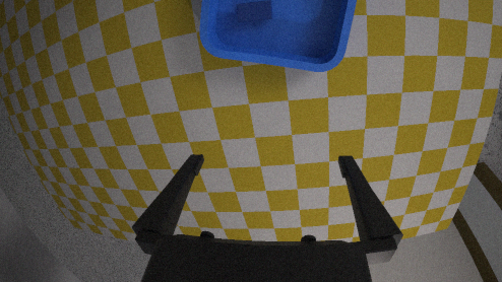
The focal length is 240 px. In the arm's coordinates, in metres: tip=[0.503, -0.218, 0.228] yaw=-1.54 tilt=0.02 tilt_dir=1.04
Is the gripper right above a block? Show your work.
Block: at (254, 11)
Where the gripper would land: (280, 80)
Offset right in the picture ~ -0.024 m
Offset up in the picture ~ 0.076 m
Picture right, in the arm's axes = (cos(yaw), sin(yaw)) = (cos(-1.54), sin(-1.54)) = (0.031, -1.000)
Picture up, in the arm's axes = (-sin(yaw), cos(yaw)) = (1.000, 0.031)
Move = offset right * picture right + offset up * picture up = -0.024 * (0.031, -1.000) + 0.076 * (1.000, 0.031) = (0.075, 0.026) m
New position = tip + move = (0.503, -0.218) + (0.075, 0.026) = (0.578, -0.192) m
Length of the move = sqrt(0.075**2 + 0.026**2) = 0.079 m
Lined up (within 0.02 m)? 0.079 >= 0.02, so no
